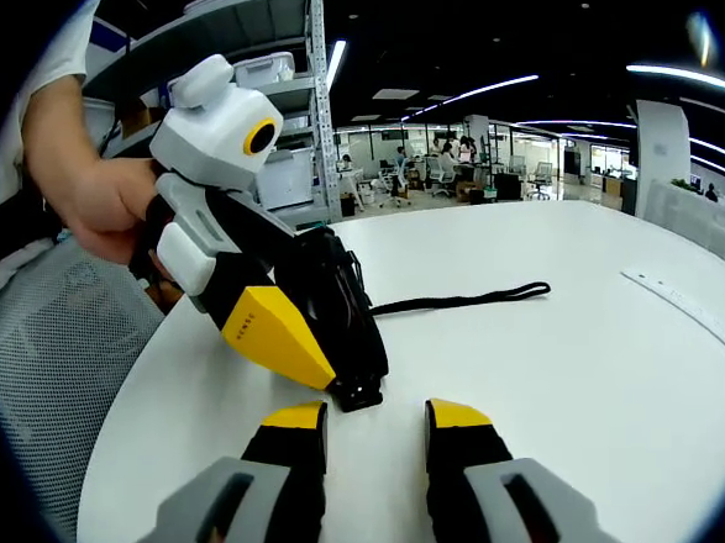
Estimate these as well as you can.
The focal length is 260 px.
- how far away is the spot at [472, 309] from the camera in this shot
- 21.2 cm
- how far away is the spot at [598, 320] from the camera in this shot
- 15.7 cm
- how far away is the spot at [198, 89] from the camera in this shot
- 10.0 cm
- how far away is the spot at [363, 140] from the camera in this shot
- 561.2 cm
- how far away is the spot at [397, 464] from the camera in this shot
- 9.9 cm
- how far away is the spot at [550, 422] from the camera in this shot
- 9.6 cm
